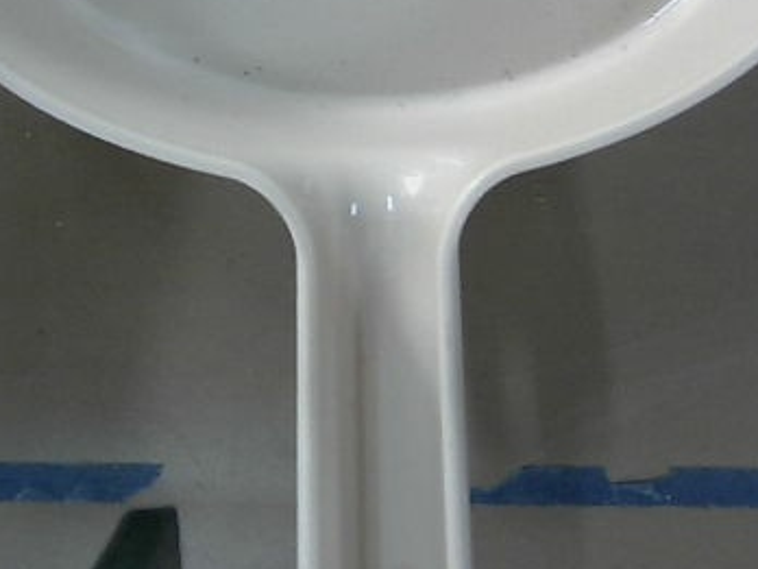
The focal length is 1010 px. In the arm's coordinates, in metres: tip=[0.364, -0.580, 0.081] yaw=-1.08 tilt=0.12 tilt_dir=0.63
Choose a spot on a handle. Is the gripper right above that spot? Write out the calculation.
Handle: at (384, 458)
Going straight down, the gripper lands at: (474, 490)
Offset right in the picture: about -0.016 m
Offset up in the picture: about 0.005 m
Picture right, in the arm's axes = (cos(yaw), sin(yaw)) = (cos(-1.08), sin(-1.08)) = (0.471, -0.882)
Picture up, in the arm's axes = (-sin(yaw), cos(yaw)) = (0.882, 0.471)
Move = offset right * picture right + offset up * picture up = -0.016 * (0.471, -0.882) + 0.005 * (0.882, 0.471) = (-0.003, 0.016) m
New position = tip + move = (0.364, -0.580) + (-0.003, 0.016) = (0.361, -0.564) m
Length of the move = sqrt((-0.003)^2 + 0.016^2) = 0.016 m
Lined up (within 0.02 m)? 0.016 < 0.02, so yes
